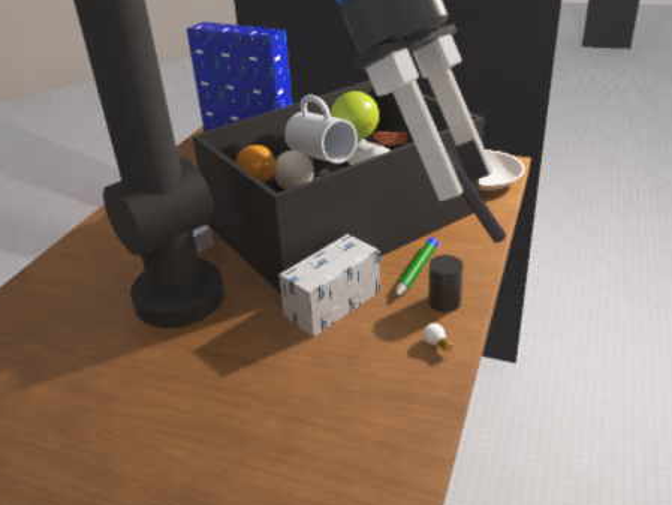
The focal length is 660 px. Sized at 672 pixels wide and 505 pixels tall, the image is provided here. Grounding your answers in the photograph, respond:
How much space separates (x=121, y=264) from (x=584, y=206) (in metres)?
2.00

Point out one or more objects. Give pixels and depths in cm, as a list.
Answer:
- box (330, 283): 86.3 cm
- ball (292, 170): 104.9 cm
- marker (416, 267): 97.1 cm

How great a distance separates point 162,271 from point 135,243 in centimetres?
6.5

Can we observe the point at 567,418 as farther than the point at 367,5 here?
Yes

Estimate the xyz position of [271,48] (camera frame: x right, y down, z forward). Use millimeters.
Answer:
(-118, -371, 1182)

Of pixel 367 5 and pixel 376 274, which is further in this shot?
pixel 376 274

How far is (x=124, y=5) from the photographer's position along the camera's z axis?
701mm

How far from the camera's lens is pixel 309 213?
900mm

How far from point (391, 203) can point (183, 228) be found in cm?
31.5

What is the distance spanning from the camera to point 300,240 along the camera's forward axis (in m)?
0.91

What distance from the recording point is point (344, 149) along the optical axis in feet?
3.48

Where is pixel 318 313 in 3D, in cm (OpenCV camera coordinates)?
(-2.4, 8.0, 86.8)

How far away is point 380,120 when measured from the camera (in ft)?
4.07

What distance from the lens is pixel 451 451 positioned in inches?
28.39

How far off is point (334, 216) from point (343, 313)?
0.14 metres

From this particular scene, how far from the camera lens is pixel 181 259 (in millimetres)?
885

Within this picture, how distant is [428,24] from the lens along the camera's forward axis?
1.324 feet
